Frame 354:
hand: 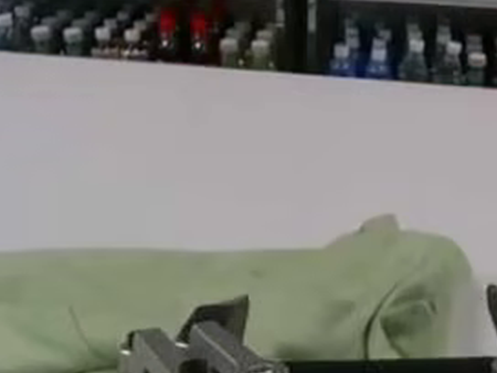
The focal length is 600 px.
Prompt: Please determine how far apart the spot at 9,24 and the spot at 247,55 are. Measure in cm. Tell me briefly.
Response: Around 54.2 centimeters.

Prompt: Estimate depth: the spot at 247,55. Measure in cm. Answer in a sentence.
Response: It's about 139.5 centimeters away.

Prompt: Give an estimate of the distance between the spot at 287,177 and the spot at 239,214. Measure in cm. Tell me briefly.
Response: Approximately 5.5 centimeters.

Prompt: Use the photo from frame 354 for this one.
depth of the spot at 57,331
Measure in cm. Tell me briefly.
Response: Approximately 32.6 centimeters.

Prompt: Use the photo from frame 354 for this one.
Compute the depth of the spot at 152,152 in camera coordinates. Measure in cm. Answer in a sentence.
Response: It's roughly 49.4 centimeters from the lens.

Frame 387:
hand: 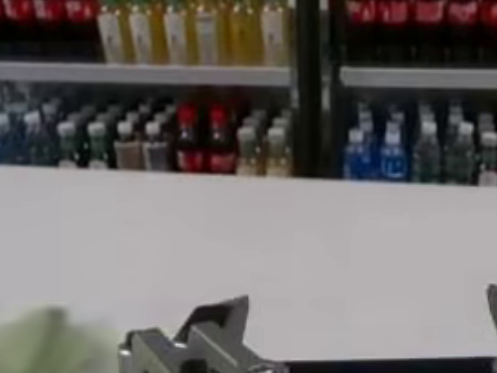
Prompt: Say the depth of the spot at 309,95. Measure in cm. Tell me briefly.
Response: 125.0 centimeters from the camera.

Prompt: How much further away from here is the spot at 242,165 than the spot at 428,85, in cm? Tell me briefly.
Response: About 18.8 centimeters.

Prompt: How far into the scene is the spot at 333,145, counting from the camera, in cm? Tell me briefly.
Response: 132.4 centimeters, roughly.

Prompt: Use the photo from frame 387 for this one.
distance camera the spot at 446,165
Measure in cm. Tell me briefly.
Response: 130.3 centimeters, roughly.

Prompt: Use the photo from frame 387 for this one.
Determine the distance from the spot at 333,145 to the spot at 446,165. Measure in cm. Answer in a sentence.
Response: It comes to 25.9 centimeters.

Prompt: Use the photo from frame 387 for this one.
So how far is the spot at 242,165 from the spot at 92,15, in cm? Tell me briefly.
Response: About 46.3 centimeters.

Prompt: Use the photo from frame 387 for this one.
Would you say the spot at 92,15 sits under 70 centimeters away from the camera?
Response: No

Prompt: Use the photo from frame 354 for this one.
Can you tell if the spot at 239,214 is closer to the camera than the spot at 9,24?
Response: Yes

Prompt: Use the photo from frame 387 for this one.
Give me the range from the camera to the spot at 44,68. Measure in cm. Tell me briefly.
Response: Looks like 142.4 centimeters.

